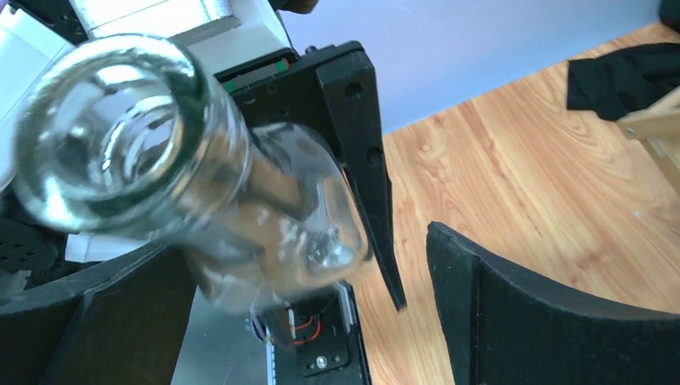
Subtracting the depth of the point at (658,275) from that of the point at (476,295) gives -317mm.
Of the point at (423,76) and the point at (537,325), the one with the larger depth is the point at (423,76).
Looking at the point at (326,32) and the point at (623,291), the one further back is the point at (326,32).
